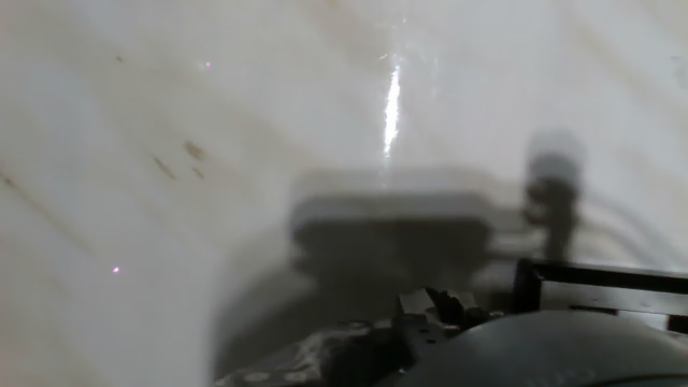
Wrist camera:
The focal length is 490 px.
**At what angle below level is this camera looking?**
approx. 85 deg

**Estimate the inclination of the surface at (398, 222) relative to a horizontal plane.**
approx. 0 deg

